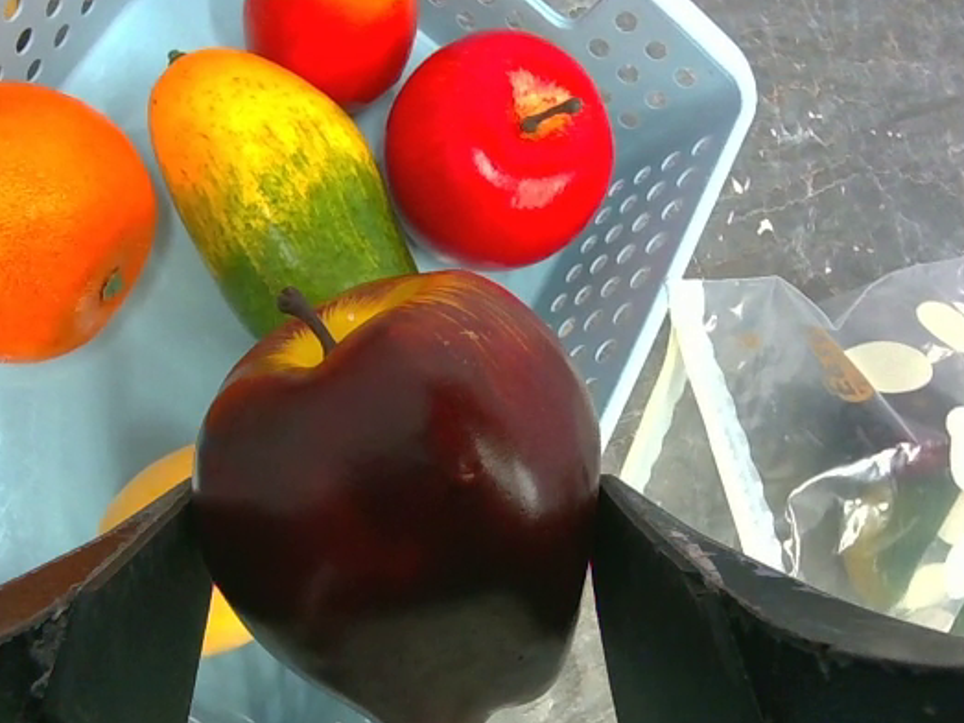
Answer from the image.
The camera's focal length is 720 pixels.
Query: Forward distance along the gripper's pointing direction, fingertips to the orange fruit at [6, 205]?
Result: ~0.065 metres
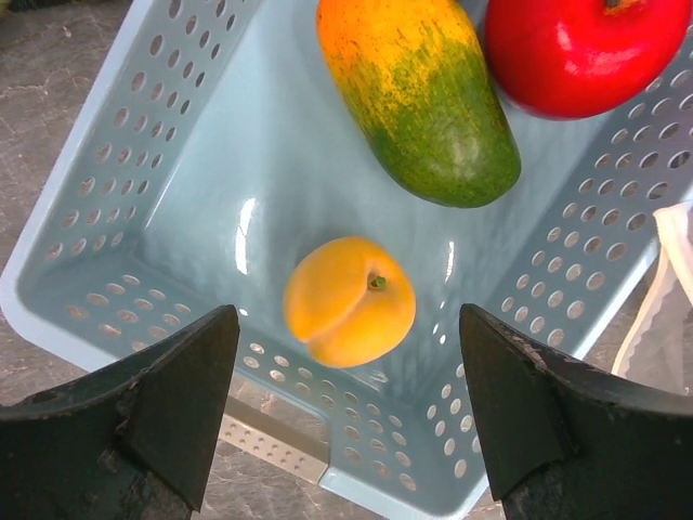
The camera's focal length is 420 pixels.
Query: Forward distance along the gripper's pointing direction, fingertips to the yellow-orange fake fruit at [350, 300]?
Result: ~0.025 metres
